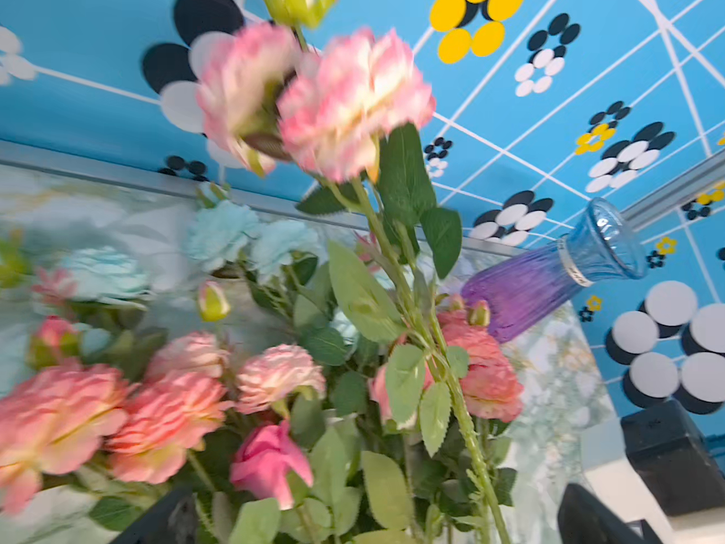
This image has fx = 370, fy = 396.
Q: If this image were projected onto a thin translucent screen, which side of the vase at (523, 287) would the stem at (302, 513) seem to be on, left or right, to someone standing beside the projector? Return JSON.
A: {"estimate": "left"}
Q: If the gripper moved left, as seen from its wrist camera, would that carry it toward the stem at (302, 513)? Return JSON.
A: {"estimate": "yes"}
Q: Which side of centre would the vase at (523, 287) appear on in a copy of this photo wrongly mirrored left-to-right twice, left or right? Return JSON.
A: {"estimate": "right"}
